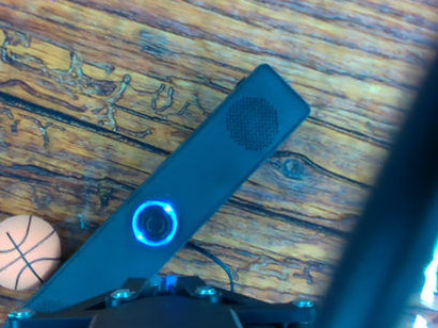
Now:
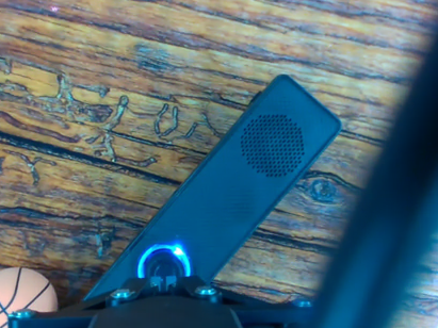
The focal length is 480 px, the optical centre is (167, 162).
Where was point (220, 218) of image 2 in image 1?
[203, 182]
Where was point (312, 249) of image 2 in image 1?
[281, 219]
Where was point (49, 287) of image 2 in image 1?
[54, 234]
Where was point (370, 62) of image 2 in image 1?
[339, 60]
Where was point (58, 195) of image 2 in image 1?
[64, 157]
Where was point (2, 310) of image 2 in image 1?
[15, 247]
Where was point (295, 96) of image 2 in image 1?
[273, 83]
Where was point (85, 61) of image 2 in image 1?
[95, 41]
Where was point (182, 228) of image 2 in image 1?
[170, 191]
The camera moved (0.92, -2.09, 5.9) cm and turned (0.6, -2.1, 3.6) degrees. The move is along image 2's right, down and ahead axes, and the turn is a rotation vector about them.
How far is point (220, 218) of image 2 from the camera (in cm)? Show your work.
Match in image 1: (203, 182)
Lens distortion: small
With the camera's turn undone = (203, 182) rotated by (-0.6, 2.1, -3.6) degrees = (222, 184)
Shift in y = 184 - 218 = -34 px
Pixels from centre = 184 - 162 = 22 px
Depth = (focal length * move down - pixels from centre * move ahead) / shift = (480 * (-2.09) - 22 * 5.9) / (-34) = (-1003.2 - 129.8) / (-34) = -1133 / (-34) = 33.3 cm
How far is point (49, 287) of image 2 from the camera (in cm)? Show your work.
Match in image 1: (54, 234)
Lens distortion: small
With the camera's turn undone = (54, 234) rotated by (-0.6, 2.1, -3.6) degrees = (77, 245)
Shift in y = 245 - 287 = -42 px
Pixels from centre = 245 - 162 = 83 px
Depth = (focal length * move down - pixels from centre * move ahead) / shift = (480 * (-2.09) - 83 * 5.9) / (-42) = (-1003.2 - 489.7) / (-42) = -1492.9 / (-42) = 35.5 cm
